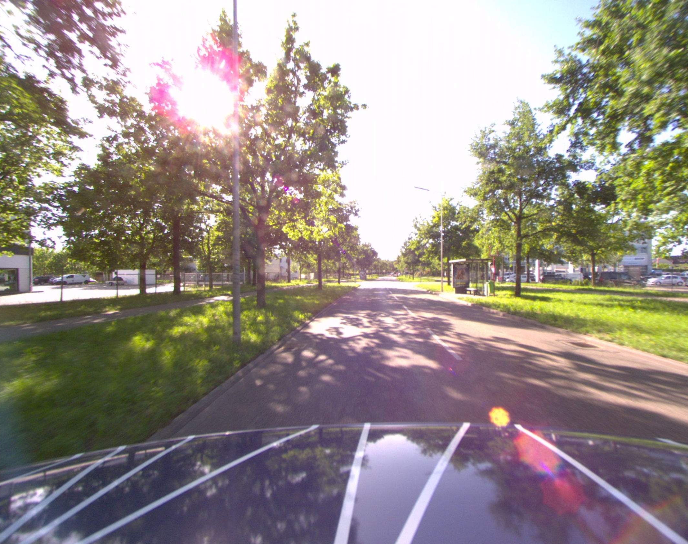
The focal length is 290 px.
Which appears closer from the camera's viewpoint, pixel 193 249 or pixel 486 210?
pixel 486 210

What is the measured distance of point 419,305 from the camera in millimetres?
14477

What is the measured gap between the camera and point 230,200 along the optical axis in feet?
19.8

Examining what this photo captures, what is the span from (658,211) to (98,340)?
1350cm

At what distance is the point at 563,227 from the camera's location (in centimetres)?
1381

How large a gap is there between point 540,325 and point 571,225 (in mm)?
11625

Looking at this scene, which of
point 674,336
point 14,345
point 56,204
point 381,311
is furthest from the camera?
point 56,204

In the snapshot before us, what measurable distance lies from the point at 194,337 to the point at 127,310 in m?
7.76

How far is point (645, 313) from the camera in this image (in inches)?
370

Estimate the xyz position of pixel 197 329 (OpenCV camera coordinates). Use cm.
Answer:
(-423, 168, 902)

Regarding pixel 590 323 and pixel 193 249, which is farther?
pixel 193 249

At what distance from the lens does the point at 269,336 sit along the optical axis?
24.9 ft

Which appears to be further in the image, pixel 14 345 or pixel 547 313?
pixel 547 313

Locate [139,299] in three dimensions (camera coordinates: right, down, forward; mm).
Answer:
(-12028, 1628, 18621)

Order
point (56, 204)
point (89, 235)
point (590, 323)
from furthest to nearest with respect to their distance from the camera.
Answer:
point (89, 235) → point (56, 204) → point (590, 323)

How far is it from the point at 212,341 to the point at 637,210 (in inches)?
463

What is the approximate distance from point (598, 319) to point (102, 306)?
20247 mm

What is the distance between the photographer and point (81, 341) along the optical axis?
278 inches

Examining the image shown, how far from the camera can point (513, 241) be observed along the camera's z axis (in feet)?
58.7

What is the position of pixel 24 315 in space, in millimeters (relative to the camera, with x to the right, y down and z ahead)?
(-11810, 1640, 12007)

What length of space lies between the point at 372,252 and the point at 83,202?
62.5 meters

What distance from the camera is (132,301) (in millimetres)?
16654

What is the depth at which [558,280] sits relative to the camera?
35150 millimetres
